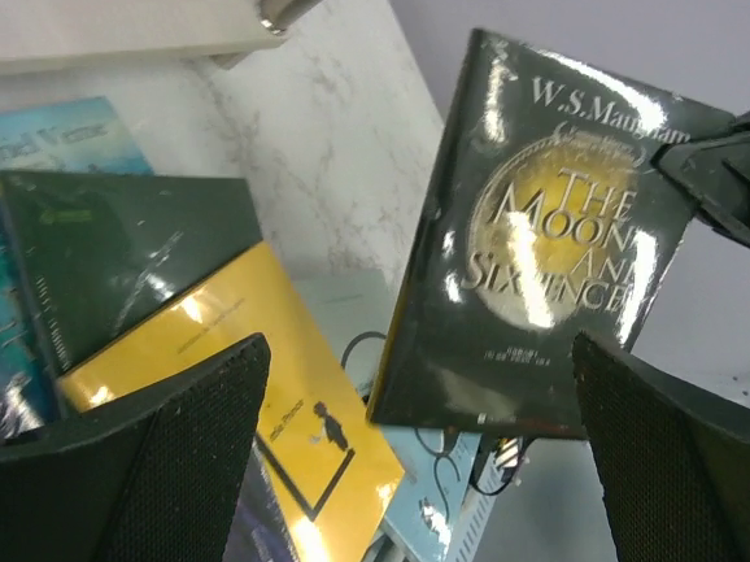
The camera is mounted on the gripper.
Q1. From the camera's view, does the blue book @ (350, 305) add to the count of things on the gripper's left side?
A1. yes

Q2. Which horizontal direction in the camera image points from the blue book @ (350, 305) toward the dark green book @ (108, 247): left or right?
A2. left

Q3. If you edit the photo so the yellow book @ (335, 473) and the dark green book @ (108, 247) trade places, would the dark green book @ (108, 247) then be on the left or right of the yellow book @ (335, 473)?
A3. right

